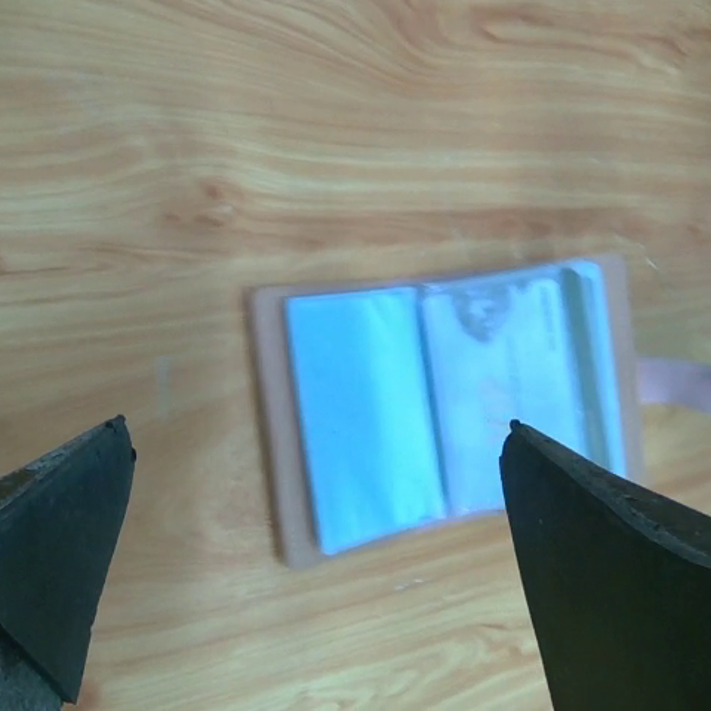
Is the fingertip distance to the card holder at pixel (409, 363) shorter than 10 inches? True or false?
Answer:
True
